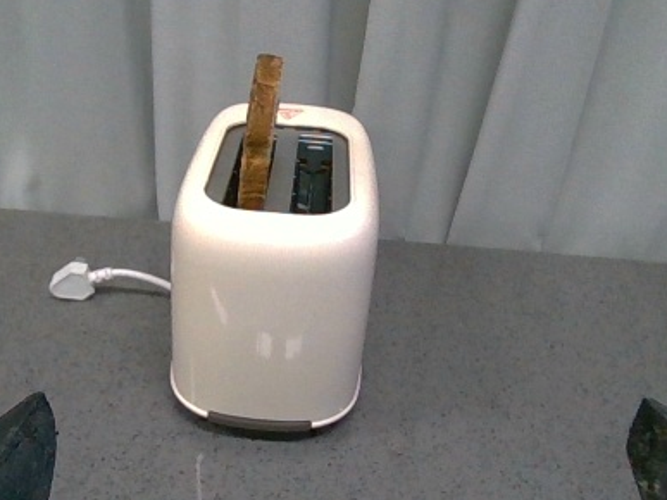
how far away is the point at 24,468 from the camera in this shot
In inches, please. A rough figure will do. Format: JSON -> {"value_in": 3}
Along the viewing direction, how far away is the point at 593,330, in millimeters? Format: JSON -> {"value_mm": 631}
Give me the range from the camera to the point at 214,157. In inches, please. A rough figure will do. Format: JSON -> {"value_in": 19}
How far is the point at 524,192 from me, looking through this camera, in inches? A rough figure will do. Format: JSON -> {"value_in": 28}
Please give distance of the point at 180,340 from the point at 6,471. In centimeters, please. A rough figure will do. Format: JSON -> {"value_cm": 37}
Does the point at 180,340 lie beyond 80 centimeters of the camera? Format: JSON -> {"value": false}
